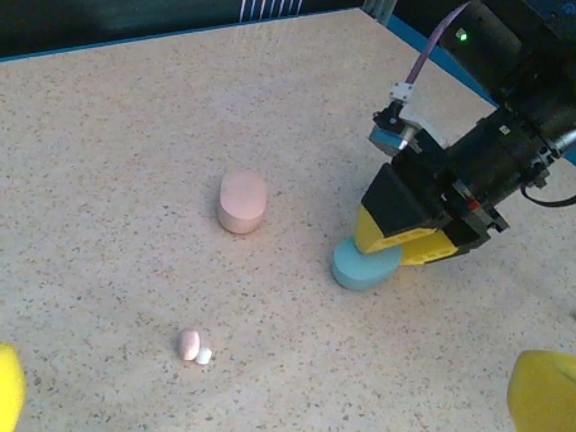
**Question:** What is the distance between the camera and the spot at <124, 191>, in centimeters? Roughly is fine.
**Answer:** around 42 cm

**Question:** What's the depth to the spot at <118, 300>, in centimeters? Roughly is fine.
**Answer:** around 35 cm

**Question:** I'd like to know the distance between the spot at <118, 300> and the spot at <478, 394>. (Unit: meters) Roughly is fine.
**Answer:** around 0.28 m

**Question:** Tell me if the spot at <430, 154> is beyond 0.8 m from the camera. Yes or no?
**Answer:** no

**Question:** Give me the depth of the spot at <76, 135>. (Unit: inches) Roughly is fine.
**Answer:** around 18 in

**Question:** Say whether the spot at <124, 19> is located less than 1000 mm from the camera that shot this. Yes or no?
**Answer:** yes

